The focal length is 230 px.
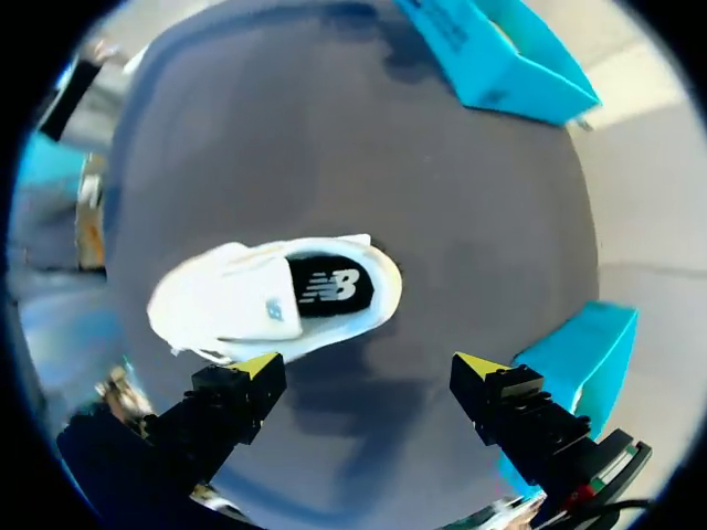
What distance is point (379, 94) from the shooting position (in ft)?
0.831

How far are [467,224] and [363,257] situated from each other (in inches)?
7.25

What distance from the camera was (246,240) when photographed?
0.243 metres

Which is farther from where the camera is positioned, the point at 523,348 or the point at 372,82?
the point at 523,348

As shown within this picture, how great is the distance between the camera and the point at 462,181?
278mm

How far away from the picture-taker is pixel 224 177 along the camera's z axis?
23.2 cm

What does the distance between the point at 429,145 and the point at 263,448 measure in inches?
20.14

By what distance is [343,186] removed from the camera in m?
0.256

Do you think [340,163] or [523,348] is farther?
[523,348]

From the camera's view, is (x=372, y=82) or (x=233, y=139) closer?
(x=233, y=139)

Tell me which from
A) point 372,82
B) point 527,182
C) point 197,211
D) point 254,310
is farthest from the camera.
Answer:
point 527,182

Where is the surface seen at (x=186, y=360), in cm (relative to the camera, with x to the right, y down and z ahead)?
(-25.8, 12.5, 23.5)

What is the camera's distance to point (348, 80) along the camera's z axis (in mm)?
245

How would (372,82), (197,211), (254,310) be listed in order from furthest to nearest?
(372,82), (197,211), (254,310)

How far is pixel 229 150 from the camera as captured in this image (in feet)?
0.755

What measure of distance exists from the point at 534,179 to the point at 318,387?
461 mm

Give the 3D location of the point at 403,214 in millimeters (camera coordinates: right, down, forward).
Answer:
(41, -68, 269)

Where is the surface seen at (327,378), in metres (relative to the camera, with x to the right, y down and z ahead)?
(-0.052, 0.134, 0.268)

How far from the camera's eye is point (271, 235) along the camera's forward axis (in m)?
0.248

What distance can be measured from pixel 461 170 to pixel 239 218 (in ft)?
0.953

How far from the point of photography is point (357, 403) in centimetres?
27.7

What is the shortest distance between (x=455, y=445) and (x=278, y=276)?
0.413m
